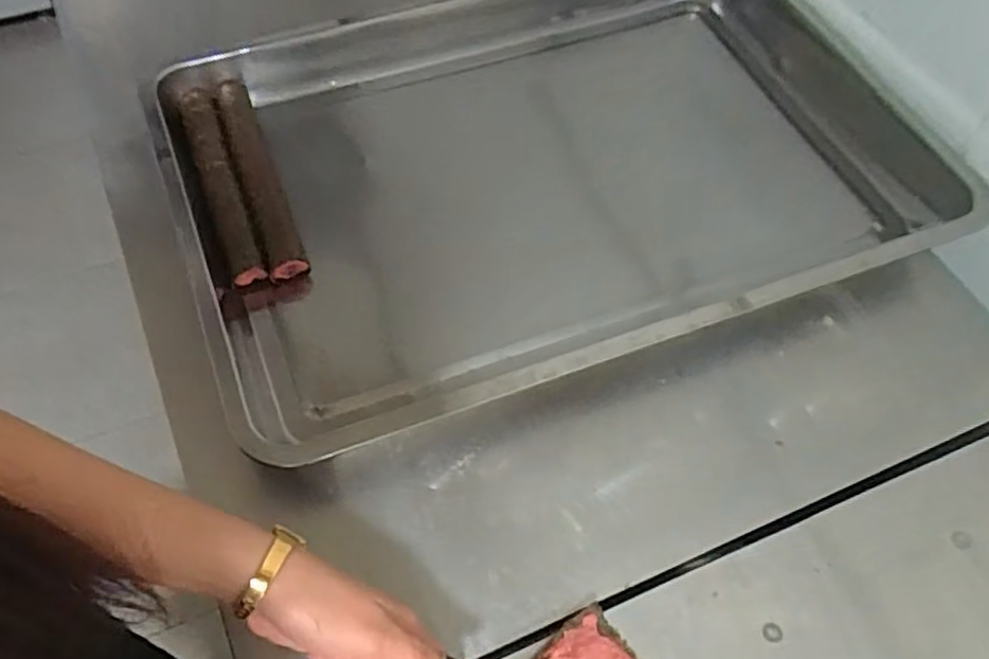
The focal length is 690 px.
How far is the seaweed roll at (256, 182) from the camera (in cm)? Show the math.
Opposite edges: (226, 80), (293, 280)
True span ≈ 17.1 cm
Span in pixels = √((293 − 226)² + (280 − 80)²) = 211 px
Depth = focal length × true span / span in pixels = 690 × 17.1 / 211 = 55.9 cm
